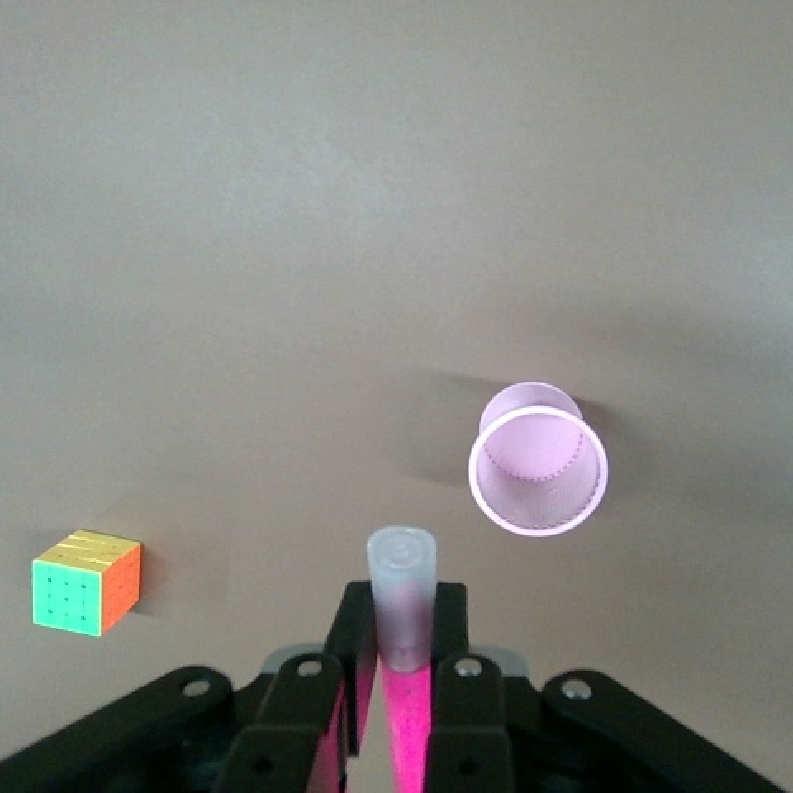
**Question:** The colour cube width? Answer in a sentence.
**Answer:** The width across the colour cube works out to 3.4 inches.

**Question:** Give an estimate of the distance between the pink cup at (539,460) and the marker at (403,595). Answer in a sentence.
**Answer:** Measured in 3D, the distance from the pink cup to the marker is 14.4 inches.

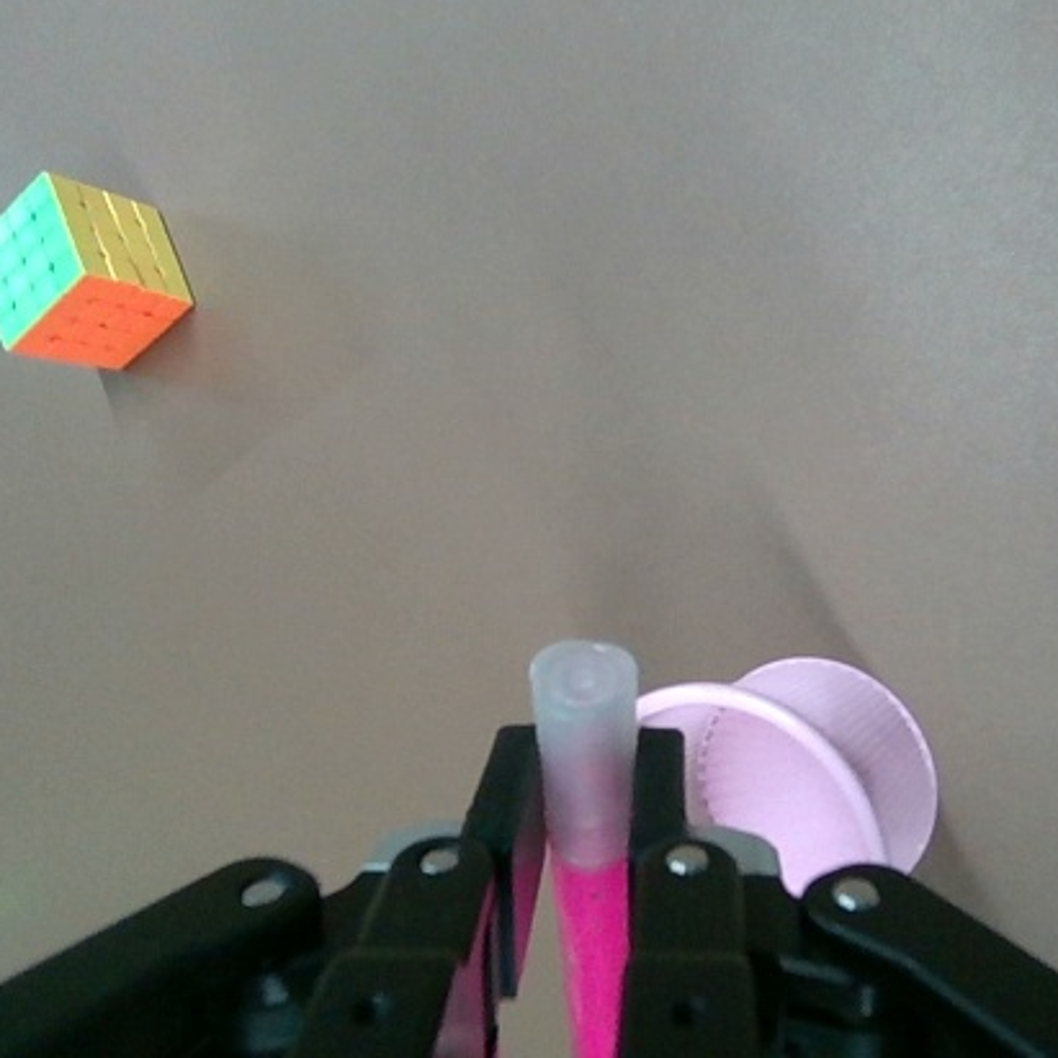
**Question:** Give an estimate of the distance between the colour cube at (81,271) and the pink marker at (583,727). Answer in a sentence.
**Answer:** Measured in 3D, the distance from the colour cube to the pink marker is 15.0 inches.

